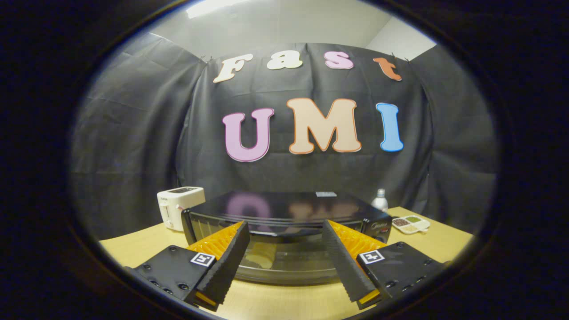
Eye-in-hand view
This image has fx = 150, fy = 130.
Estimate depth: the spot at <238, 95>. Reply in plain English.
The camera is 715 millimetres from the spot at <238, 95>.

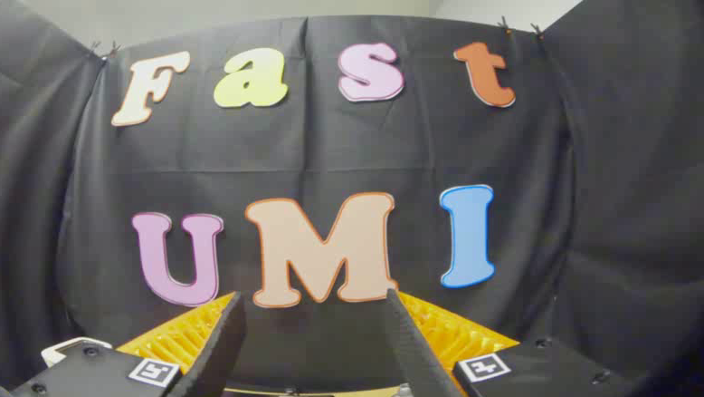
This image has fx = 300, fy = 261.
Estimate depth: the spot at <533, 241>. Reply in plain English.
The camera is 731 millimetres from the spot at <533, 241>.

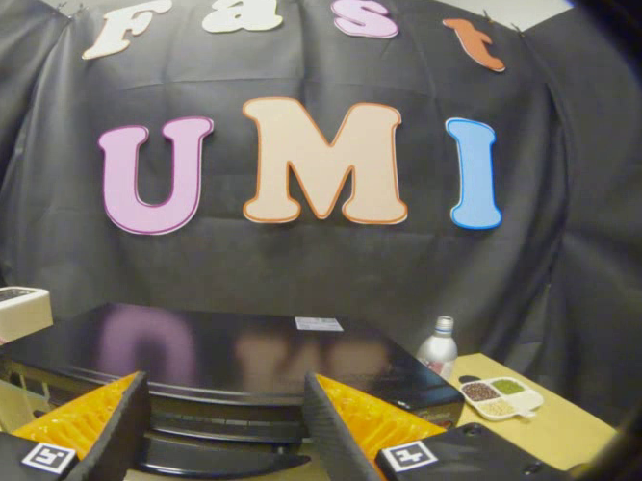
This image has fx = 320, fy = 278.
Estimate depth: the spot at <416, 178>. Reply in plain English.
The camera is 663 millimetres from the spot at <416, 178>.

